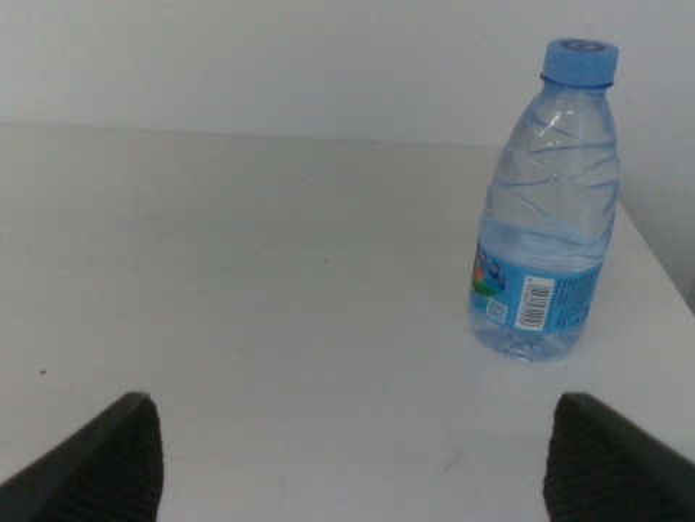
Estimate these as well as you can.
Q: Current distance from fingertips to the bottle at (548, 203)? (Unit: centimeters)
A: 23.2 cm in a straight line.
